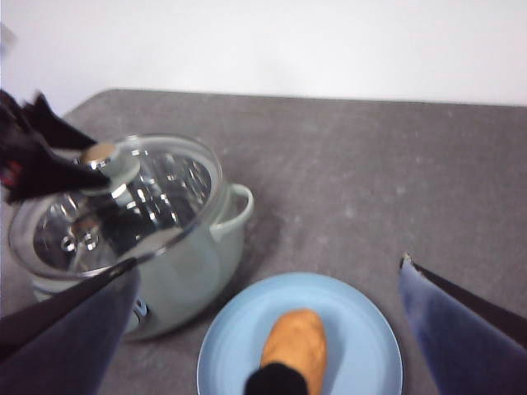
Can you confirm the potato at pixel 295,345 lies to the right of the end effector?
Yes
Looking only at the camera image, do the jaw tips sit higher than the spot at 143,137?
No
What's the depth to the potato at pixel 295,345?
342 millimeters
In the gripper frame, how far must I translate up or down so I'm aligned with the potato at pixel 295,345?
Down by 179 millimeters
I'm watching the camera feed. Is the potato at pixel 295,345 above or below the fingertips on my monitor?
Below
